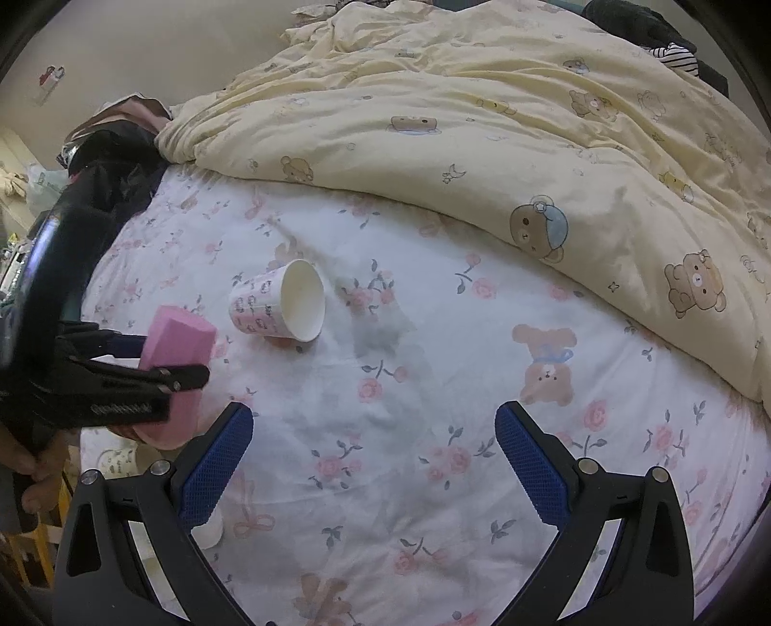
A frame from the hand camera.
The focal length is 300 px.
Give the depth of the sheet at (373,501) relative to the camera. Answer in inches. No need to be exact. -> Its depth is about 8 inches.
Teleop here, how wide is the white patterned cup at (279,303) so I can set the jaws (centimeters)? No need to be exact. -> Looks like 6 centimeters.
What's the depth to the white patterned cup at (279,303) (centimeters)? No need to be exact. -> Looks like 22 centimeters.
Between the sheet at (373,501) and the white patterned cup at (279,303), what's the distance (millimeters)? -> That's roughly 168 millimeters.
